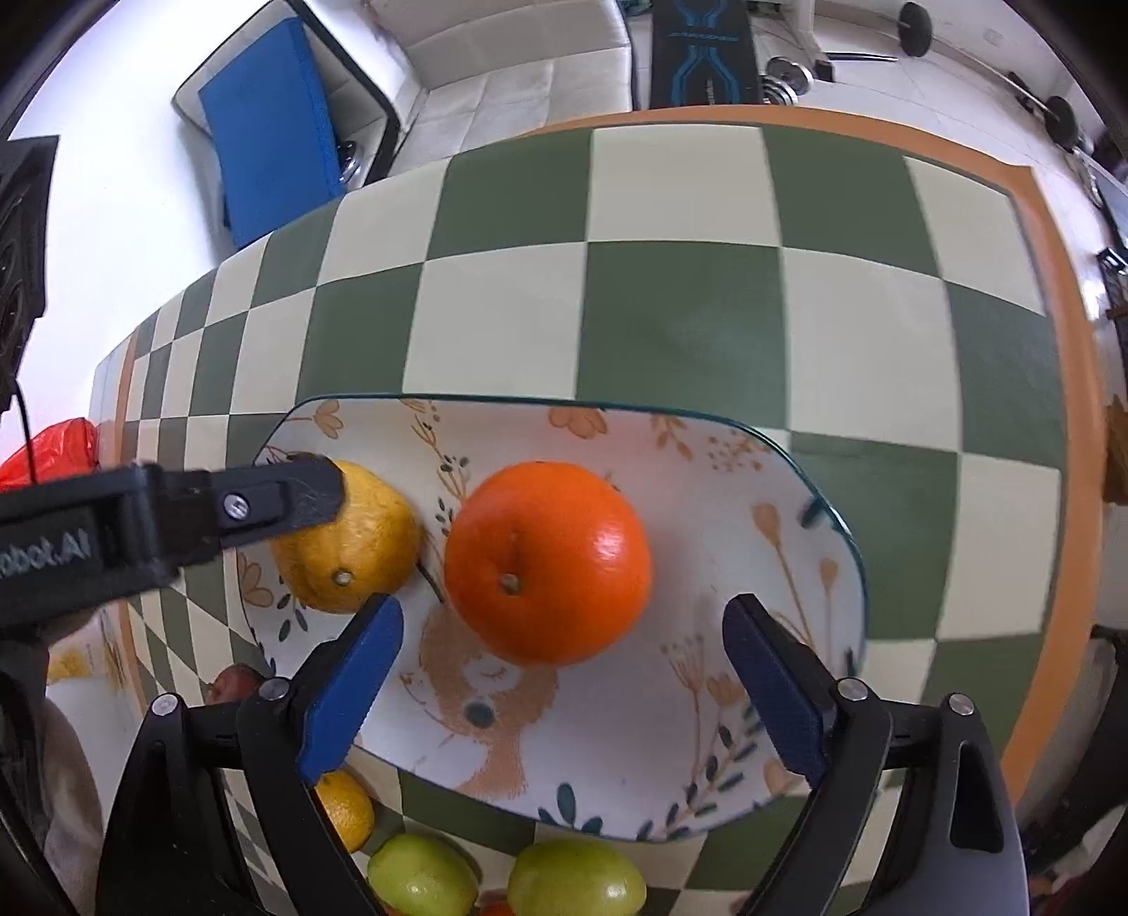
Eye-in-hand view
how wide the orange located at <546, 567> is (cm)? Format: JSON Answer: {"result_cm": 5.6}
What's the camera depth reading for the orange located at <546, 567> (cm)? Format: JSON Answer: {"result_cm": 10.4}
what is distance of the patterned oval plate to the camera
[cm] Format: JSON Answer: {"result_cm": 14.0}
